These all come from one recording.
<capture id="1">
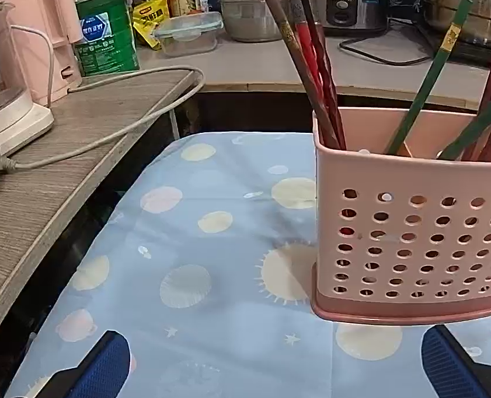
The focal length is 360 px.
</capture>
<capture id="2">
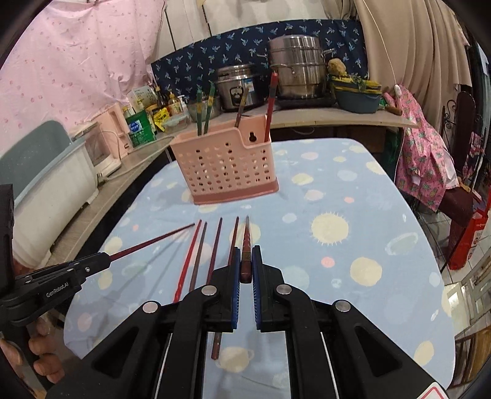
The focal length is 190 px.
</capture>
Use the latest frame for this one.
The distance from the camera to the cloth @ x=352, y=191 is 331 mm.
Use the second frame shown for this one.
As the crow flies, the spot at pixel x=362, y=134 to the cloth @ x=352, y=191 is 558 mm.
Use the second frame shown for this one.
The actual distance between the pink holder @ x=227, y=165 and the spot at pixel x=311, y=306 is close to 310 mm.
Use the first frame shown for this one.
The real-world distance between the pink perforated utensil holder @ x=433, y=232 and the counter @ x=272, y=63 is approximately 535 mm.
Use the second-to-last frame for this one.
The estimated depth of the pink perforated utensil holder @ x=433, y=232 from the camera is 191 mm.
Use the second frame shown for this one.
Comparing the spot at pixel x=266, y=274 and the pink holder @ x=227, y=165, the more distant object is the pink holder @ x=227, y=165.
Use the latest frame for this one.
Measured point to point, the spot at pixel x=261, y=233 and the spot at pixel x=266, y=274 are 222 mm apart.
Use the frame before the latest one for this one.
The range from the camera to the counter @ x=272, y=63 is 645 mm.
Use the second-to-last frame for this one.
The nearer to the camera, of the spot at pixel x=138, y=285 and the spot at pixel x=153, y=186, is the spot at pixel x=138, y=285.
